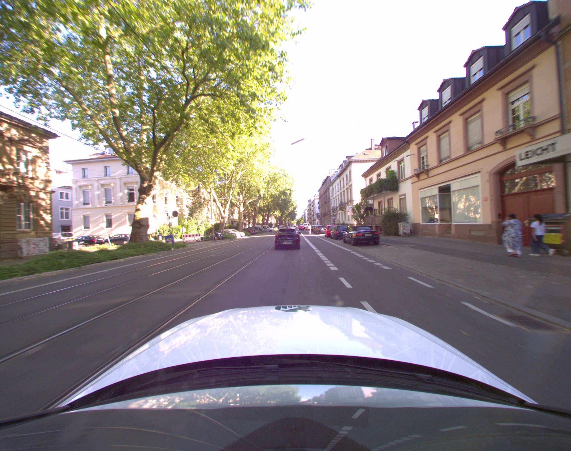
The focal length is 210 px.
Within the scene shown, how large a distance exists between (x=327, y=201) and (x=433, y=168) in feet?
163

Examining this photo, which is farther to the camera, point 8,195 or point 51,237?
point 51,237

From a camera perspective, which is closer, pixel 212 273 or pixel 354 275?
pixel 354 275

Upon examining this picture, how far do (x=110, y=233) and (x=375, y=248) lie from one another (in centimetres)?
3682

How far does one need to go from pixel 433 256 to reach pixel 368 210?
19.1 metres

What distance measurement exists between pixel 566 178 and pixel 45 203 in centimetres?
3304

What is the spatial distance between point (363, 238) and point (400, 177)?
1023 cm

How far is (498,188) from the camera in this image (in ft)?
35.7

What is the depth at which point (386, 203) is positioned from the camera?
934 inches

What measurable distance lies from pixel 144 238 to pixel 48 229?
1051 cm

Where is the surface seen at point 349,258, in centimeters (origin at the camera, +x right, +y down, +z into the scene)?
(273, 152, 973)

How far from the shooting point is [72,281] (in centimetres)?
721

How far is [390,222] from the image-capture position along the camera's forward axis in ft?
64.6

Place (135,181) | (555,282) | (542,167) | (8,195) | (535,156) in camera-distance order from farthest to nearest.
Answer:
(135,181) > (8,195) > (542,167) > (535,156) > (555,282)

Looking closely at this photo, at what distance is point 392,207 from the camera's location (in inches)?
900

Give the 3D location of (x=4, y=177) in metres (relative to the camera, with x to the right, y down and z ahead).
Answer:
(-20.95, -3.42, 15.69)

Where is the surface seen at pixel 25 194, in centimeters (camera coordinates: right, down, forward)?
(-2115, -236, 1714)

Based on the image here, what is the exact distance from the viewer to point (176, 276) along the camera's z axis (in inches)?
272

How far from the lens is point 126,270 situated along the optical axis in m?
8.82

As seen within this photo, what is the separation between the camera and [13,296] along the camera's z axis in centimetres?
553

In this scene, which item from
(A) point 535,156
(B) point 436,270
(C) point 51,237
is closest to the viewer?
(B) point 436,270

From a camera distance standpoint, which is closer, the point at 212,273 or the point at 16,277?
the point at 212,273

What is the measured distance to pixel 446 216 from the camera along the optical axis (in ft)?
52.0
